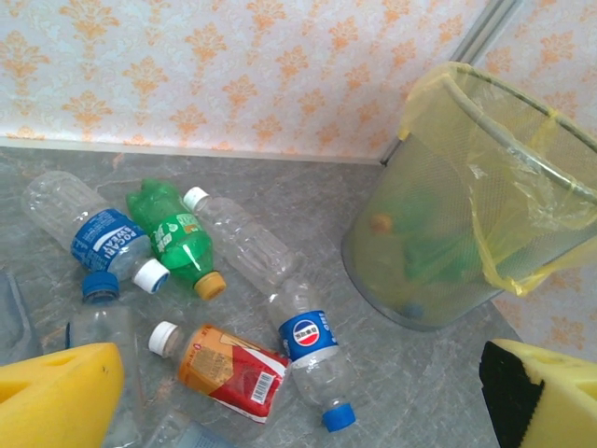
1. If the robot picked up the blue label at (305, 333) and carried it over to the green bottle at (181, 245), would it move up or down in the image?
Up
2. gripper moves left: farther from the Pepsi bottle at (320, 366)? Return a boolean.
True
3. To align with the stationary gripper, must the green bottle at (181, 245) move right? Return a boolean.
True
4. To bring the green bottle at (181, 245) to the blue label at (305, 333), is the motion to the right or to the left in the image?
Right
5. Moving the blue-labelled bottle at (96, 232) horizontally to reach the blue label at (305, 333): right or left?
Right
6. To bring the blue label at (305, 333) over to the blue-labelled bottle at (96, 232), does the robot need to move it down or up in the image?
Up
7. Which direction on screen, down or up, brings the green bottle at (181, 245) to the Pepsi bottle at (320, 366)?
Down
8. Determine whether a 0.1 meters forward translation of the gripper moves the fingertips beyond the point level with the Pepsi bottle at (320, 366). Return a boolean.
False
